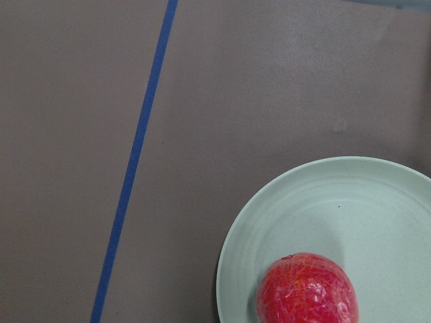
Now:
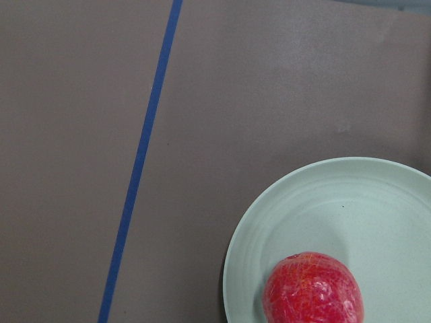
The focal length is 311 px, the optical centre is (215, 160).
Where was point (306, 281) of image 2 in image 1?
[299, 283]
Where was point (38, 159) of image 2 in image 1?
[32, 157]
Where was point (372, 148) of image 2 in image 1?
[369, 148]
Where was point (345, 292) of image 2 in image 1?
[339, 294]
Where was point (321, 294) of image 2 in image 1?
[315, 296]
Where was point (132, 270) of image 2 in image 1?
[125, 270]
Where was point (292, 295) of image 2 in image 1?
[285, 297]
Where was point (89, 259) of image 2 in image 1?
[82, 259]
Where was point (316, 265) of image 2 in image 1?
[311, 266]
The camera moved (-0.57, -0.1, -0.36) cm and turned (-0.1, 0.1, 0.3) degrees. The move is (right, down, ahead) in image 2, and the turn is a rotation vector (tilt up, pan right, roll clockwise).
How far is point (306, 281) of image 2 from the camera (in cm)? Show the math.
In image 1: (299, 283)
Lens distortion: small
With the camera's turn undone = (299, 283) rotated by (0.1, -0.1, -0.3) degrees = (299, 282)
Shift in x = 299 - 306 = -7 px, too small to triangulate
Estimated depth ≈ 23.3 cm
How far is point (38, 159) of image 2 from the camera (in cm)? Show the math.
In image 1: (32, 157)
Lens distortion: small
With the camera's turn undone = (32, 157) rotated by (0.1, -0.1, -0.3) degrees = (31, 157)
Shift in x = 31 - 38 = -7 px, too small to triangulate
Estimated depth ≈ 33.6 cm
